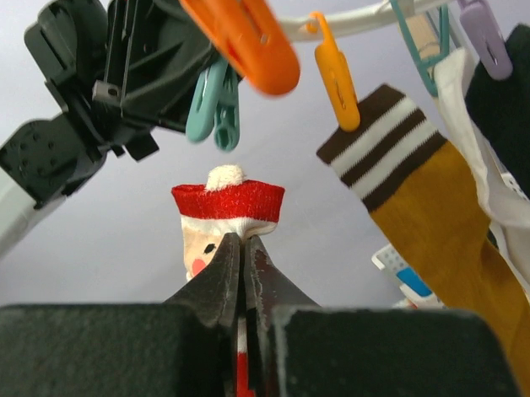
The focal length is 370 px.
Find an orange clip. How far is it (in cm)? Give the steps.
Position in the image: (330, 57)
Edges: (322, 75), (348, 66)
Apparent span = sqrt((348 - 322)^2 + (75 - 66)^2) = 28 px
Real span: about 1.6 cm
Distance from the camera = focal length * real span / apparent span = 370 * 1.6 / 28 = 21.1 cm
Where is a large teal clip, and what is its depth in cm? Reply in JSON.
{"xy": [213, 114], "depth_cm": 16.7}
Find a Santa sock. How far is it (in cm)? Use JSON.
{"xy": [233, 205], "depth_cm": 14.7}
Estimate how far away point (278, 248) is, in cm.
71.0
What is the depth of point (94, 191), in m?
0.68
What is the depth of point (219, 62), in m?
0.17
